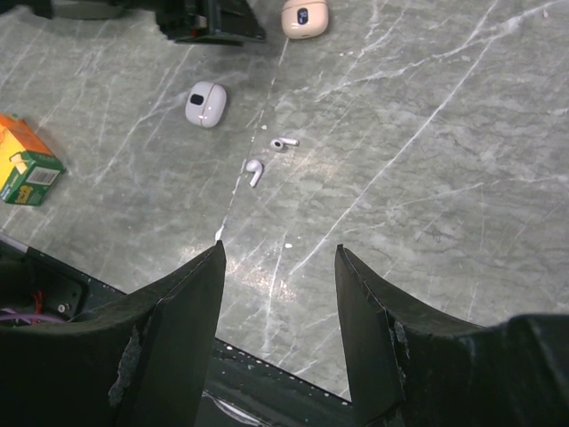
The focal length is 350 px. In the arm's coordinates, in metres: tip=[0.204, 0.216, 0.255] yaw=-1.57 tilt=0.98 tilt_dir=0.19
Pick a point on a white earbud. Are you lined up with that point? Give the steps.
White earbud: pixel (253, 166)
Where the gripper would land if lowered straight down: (348, 245)
Gap right in the picture ≈ -0.106 m
Gap up in the picture ≈ 0.090 m
Picture right, in the arm's axes = (cos(yaw), sin(yaw)) = (cos(-1.57), sin(-1.57)) = (0.001, -1.000)
Picture up, in the arm's axes = (-sin(yaw), cos(yaw)) = (1.000, 0.001)
Move = gap right × picture right + gap up × picture up = -0.106 × (0.001, -1.000) + 0.090 × (1.000, 0.001) = (0.090, 0.106) m
Goal = tip + move = (0.204, 0.216) + (0.090, 0.106) = (0.294, 0.322) m
Length of the move = √(0.090² + 0.106²) = 0.139 m
Lined up (within 0.02 m)? 0.139 ≥ 0.02, so no
